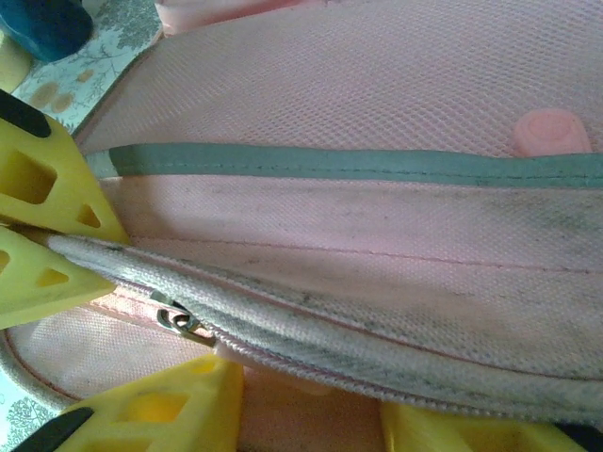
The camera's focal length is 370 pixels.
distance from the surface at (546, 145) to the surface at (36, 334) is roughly 15.6 centimetres
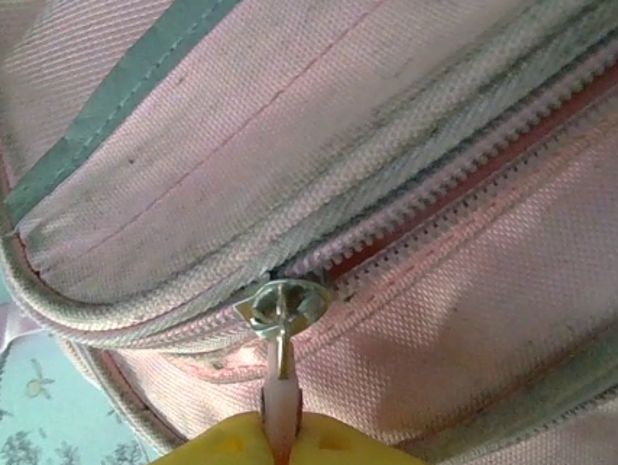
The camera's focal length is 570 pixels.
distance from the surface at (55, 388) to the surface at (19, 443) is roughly 2.9 centimetres
